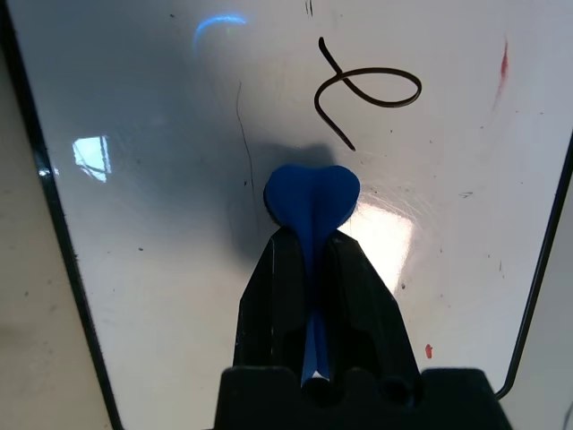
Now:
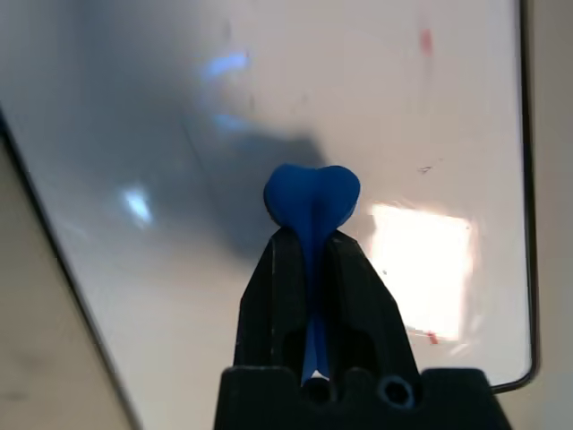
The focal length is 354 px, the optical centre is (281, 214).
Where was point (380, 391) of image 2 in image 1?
on the gripper
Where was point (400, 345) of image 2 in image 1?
on the gripper
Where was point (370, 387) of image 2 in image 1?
on the gripper
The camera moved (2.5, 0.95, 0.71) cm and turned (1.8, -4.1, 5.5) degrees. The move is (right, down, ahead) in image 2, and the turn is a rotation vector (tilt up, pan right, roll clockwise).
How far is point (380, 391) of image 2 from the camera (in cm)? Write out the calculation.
In image 1: it moves with the camera, so can't triangulate
Depth by eye: about 6.1 cm
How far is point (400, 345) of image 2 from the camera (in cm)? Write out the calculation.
In image 1: it moves with the camera, so can't triangulate
Depth by eye: about 7.4 cm
